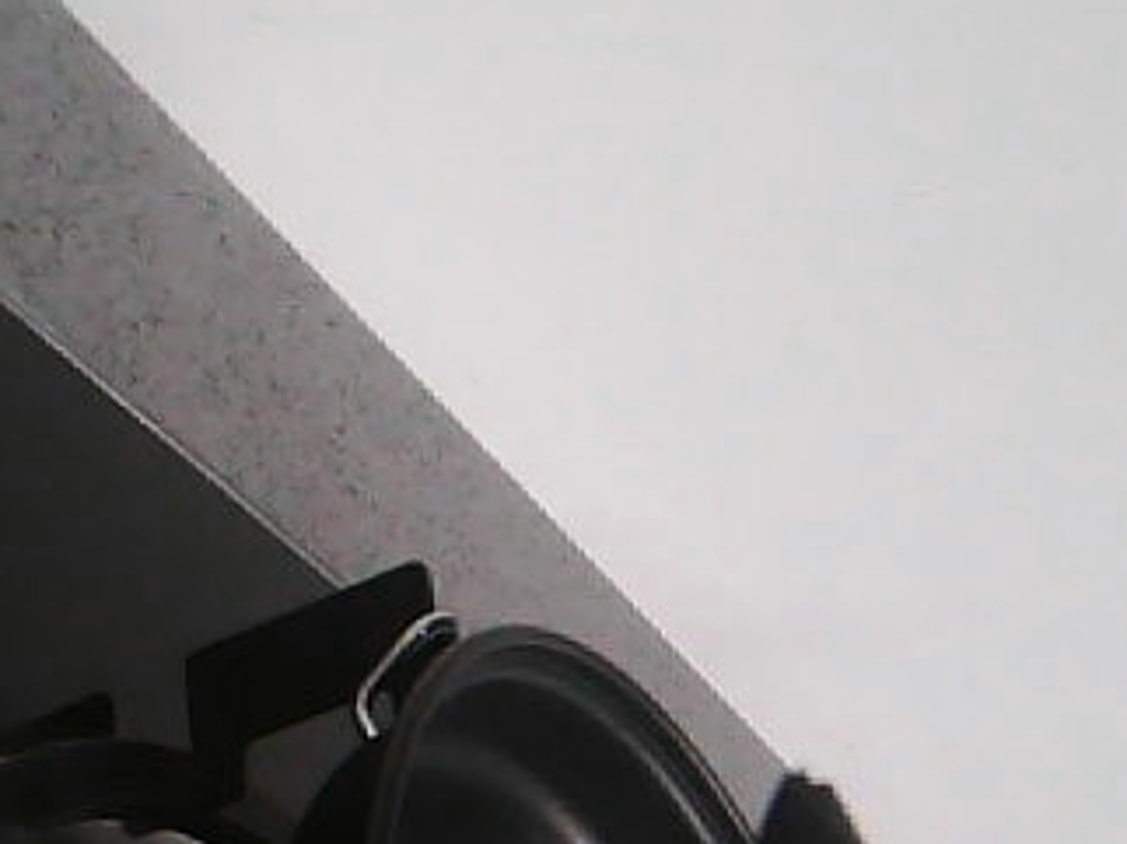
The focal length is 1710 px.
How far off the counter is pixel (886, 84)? ~148 mm
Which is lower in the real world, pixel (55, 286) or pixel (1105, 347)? Pixel (55, 286)
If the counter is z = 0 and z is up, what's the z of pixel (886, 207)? ~133 mm
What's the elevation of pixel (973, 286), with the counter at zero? ~142 mm
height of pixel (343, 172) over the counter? ~26 mm
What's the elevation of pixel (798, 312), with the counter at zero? ~100 mm
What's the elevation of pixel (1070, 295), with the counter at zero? ~162 mm
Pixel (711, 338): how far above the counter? ~75 mm
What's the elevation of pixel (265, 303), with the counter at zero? ~0 mm
